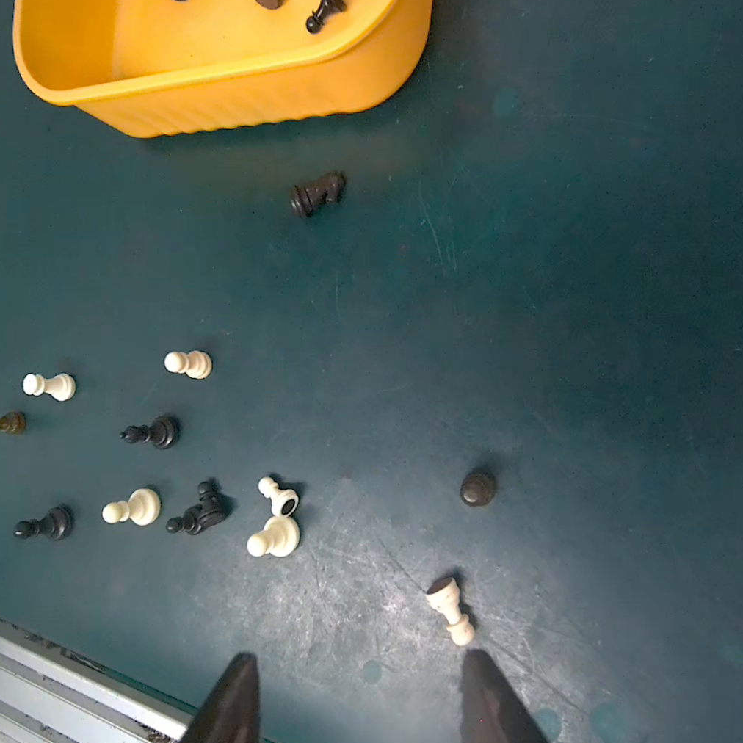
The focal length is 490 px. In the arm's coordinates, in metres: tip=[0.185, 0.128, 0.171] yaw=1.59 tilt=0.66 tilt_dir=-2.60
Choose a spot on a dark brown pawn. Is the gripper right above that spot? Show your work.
Dark brown pawn: at (479, 487)
Going straight down, the gripper lands at: (464, 546)
Offset right in the image ≈ 0.011 m
Offset up in the image ≈ 0.029 m
Image right, in the arm's axes = (cos(yaw), sin(yaw)) = (cos(1.59), sin(1.59)) = (-0.019, 1.000)
Image up, in the arm's axes = (-sin(yaw), cos(yaw)) = (-1.000, -0.019)
Move = offset right × image right + offset up × image up = 0.011 × (-0.019, 1.000) + 0.029 × (-1.000, -0.019) = (-0.029, 0.010) m
New position = tip + move = (0.185, 0.128) + (-0.029, 0.010) = (0.156, 0.138) m
Distance to move = √((-0.029)² + 0.010²) = 0.031 m
Lined up (within 0.02 m)? 0.031 ≥ 0.02, so no
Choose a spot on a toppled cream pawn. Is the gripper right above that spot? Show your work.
Toppled cream pawn: at (446, 610)
Going straight down, the gripper lands at: (464, 546)
Offset right in the image ≈ -0.007 m
Offset up in the image ≈ -0.028 m
Image right, in the arm's axes = (cos(yaw), sin(yaw)) = (cos(1.59), sin(1.59)) = (-0.019, 1.000)
Image up, in the arm's axes = (-sin(yaw), cos(yaw)) = (-1.000, -0.019)
Move = offset right × image right + offset up × image up = -0.007 × (-0.019, 1.000) + (-0.028) × (-1.000, -0.019) = (0.028, -0.006) m
New position = tip + move = (0.185, 0.128) + (0.028, -0.006) = (0.213, 0.122) m
Distance to move = √(0.028² + (-0.006)²) = 0.029 m
Lined up (within 0.02 m)? 0.029 ≥ 0.02, so no
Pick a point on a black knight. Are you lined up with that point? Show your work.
Black knight: at (316, 193)
Going straight down, the gripper lands at: (464, 546)
Offset right in the image ≈ -0.078 m
Offset up in the image ≈ 0.181 m
Image right, in the arm's axes = (cos(yaw), sin(yaw)) = (cos(1.59), sin(1.59)) = (-0.019, 1.000)
Image up, in the arm's axes = (-sin(yaw), cos(yaw)) = (-1.000, -0.019)
Move = offset right × image right + offset up × image up = -0.078 × (-0.019, 1.000) + 0.181 × (-1.000, -0.019) = (-0.180, -0.081) m
New position = tip + move = (0.185, 0.128) + (-0.180, -0.081) = (0.005, 0.047) m
Distance to move = √((-0.180)² + (-0.081)²) = 0.197 m
Lined up (within 0.02 m)? 0.197 ≥ 0.02, so no
